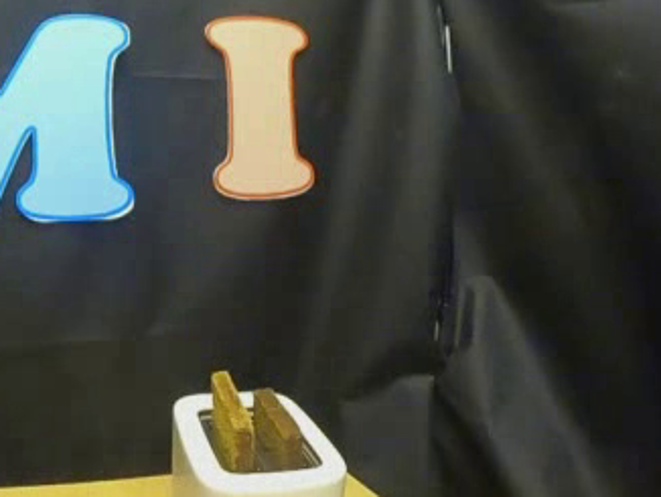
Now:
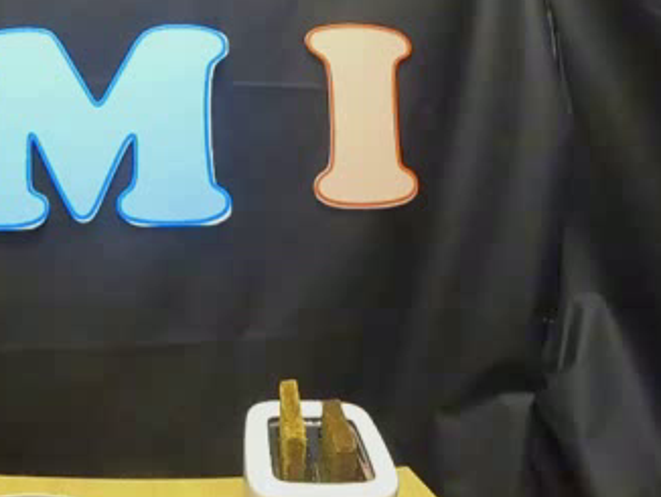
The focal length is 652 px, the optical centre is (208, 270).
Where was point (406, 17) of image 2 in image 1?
[303, 10]
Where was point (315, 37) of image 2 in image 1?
[214, 29]
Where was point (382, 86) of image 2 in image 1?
[279, 77]
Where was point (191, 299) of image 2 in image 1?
[93, 296]
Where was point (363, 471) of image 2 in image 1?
[309, 458]
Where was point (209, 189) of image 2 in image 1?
[110, 182]
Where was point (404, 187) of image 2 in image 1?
[301, 177]
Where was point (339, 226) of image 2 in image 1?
[238, 217]
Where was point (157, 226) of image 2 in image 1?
[57, 221]
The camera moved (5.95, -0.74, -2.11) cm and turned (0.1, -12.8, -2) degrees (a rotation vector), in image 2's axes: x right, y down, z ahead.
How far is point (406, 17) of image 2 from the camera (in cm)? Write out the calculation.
Same point in image 1: (303, 10)
Lens distortion: too large to triangulate
Depth by eye ≈ 92.7 cm
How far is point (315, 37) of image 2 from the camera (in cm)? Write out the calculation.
Same point in image 1: (214, 29)
Lens distortion: too large to triangulate
Depth by eye ≈ 89.4 cm
